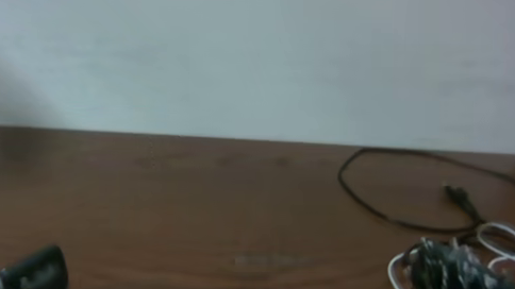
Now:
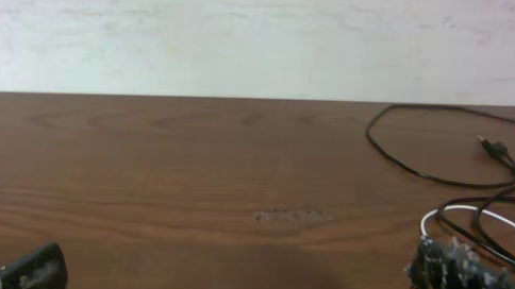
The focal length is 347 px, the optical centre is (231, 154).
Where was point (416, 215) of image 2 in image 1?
[384, 259]
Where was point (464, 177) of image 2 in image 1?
[429, 222]
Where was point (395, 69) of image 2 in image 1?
[365, 115]
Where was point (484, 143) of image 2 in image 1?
[448, 189]
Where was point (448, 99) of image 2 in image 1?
[414, 144]
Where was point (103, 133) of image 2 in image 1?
[81, 170]
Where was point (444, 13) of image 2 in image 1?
[408, 67]
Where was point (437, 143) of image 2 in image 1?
[404, 188]
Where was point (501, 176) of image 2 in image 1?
[461, 221]
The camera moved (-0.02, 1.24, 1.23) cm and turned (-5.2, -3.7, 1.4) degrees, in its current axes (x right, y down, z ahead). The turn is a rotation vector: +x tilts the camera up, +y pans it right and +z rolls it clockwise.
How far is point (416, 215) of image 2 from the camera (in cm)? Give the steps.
Match in image 1: (384, 259)
Lens distortion: small
Corrected for the turn = (384, 259) rotated by (5.2, 3.7, -1.4) degrees = (410, 224)
Disparity in y = 224 - 215 = 9 px, too small to triangulate
Depth ≈ 35.9 cm
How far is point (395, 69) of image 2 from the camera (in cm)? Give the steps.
Match in image 1: (365, 115)
Lens distortion: small
Corrected for the turn = (365, 115) rotated by (5.2, 3.7, -1.4) degrees = (392, 77)
Disparity in y = 77 - 69 = 8 px, too small to triangulate
Depth ≈ 57.7 cm
